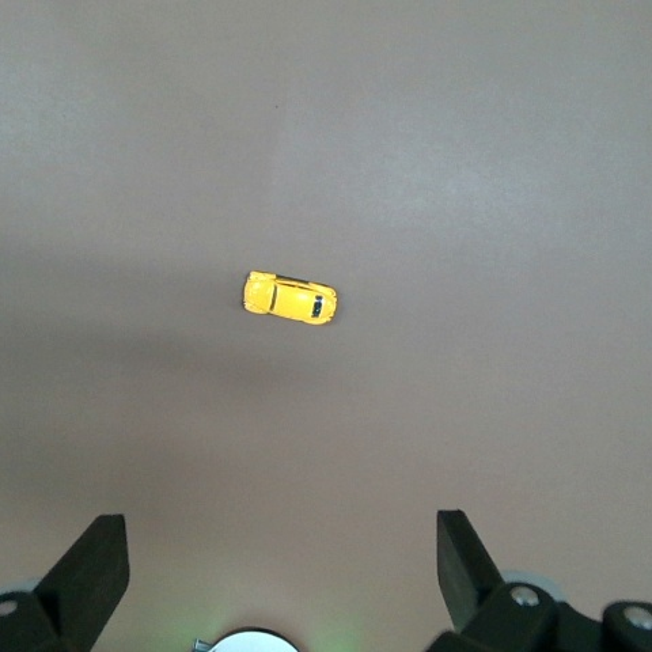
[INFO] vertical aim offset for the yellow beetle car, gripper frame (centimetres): up: 3.9
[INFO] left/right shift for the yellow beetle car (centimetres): right: 0.3
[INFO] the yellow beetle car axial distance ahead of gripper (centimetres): 42.6
